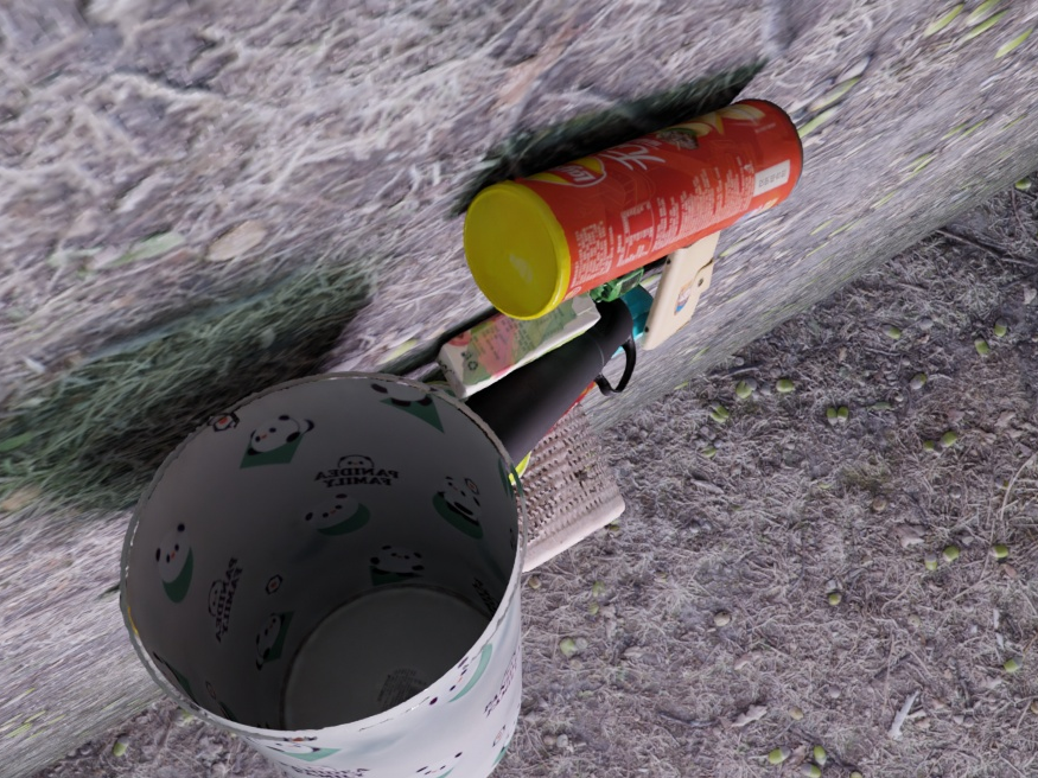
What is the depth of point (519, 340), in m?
0.825
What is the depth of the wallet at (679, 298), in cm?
102.1
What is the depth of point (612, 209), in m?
0.574
